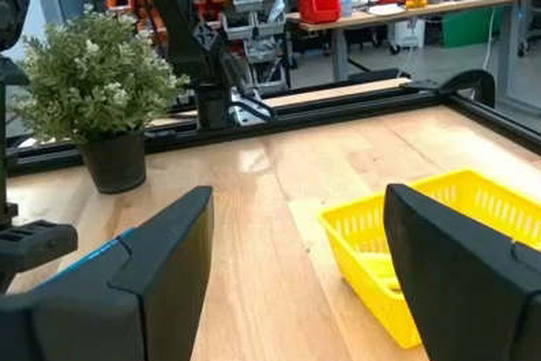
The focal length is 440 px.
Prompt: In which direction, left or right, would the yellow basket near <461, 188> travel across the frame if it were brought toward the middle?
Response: left

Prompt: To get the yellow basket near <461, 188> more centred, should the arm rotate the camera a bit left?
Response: no

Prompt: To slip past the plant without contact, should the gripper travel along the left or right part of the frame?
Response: right

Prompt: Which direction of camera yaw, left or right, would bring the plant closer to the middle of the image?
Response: left

